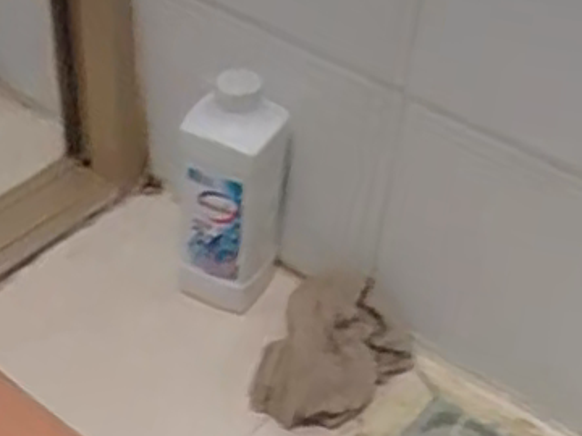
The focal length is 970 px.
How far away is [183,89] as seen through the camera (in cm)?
88.2

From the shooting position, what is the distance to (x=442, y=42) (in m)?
0.63

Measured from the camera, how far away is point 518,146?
2.252 ft

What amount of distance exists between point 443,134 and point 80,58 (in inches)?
15.27

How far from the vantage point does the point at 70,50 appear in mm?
937

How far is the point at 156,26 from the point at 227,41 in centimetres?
9.1

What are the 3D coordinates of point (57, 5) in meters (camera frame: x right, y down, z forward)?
(-0.219, -0.199, 0.909)

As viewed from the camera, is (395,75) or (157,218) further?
(157,218)

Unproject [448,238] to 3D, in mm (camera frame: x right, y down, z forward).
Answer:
(136, 18, 835)

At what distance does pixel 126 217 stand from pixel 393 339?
0.997 feet

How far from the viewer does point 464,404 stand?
832mm

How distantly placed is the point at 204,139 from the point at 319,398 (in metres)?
0.23

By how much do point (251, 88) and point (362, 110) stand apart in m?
0.09

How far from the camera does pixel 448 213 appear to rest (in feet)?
2.66

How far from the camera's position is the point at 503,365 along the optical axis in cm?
88.8

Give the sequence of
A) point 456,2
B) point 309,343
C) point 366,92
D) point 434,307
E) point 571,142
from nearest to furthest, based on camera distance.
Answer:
point 456,2 < point 571,142 < point 366,92 < point 309,343 < point 434,307

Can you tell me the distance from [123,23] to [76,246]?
23.5cm

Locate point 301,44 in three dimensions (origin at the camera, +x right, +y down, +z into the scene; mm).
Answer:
(8, -132, 737)

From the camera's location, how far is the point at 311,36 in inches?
28.21

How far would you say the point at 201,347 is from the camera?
0.89 m

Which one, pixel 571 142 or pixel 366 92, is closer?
pixel 571 142

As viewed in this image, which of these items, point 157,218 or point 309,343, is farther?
point 157,218

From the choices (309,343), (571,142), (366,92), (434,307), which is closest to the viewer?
(571,142)
